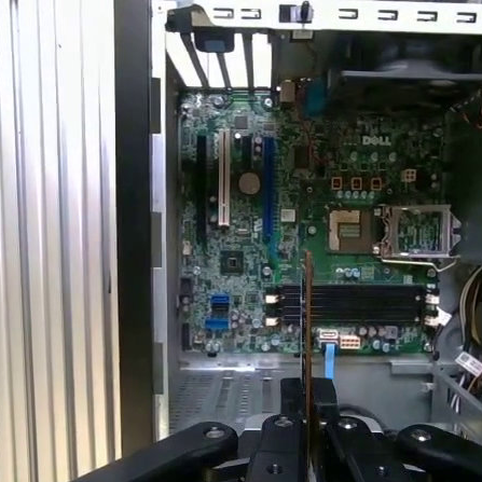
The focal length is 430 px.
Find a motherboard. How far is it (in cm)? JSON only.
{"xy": [281, 182], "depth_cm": 39.5}
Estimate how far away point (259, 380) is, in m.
0.393
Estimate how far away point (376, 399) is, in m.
0.431
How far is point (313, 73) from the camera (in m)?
0.325
